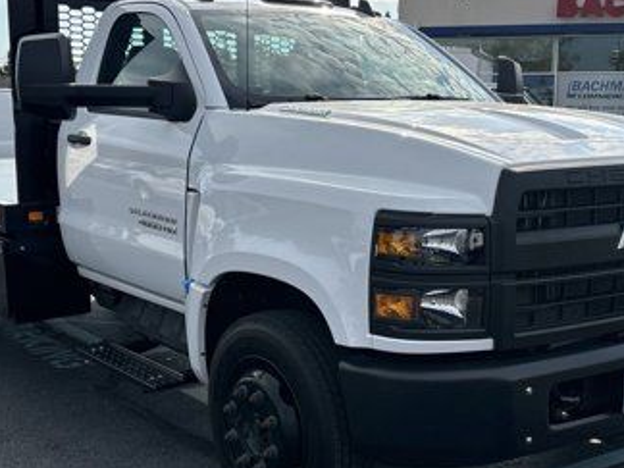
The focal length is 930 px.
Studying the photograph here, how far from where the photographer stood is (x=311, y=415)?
329 centimetres

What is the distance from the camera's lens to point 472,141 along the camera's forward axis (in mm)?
3202

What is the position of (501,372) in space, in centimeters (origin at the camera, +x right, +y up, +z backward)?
(62, -45, -300)

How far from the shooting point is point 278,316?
3.48m

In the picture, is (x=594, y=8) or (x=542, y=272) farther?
(x=594, y=8)

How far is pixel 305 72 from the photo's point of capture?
4.25 metres

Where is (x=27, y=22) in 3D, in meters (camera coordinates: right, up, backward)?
(-1.57, 1.17, -5.20)

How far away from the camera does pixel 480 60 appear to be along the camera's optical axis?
18.8 meters

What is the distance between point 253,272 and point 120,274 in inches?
54.3

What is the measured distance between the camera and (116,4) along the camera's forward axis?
4.83 meters

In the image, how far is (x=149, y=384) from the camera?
4644mm

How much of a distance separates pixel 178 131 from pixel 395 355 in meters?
1.59

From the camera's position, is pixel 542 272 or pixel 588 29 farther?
pixel 588 29

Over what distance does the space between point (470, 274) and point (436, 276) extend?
0.11 metres

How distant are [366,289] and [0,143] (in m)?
14.0

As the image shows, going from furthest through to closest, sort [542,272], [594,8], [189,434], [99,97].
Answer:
[594,8]
[189,434]
[99,97]
[542,272]

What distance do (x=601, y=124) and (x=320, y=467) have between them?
1.80 meters

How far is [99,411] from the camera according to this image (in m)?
5.20

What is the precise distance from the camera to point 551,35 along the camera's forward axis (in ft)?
77.0

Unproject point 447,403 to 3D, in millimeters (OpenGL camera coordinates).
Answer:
(445, -555, -3002)

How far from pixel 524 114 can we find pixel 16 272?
2954 mm

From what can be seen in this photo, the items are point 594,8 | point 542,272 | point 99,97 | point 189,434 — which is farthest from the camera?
point 594,8

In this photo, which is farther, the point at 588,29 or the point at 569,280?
the point at 588,29
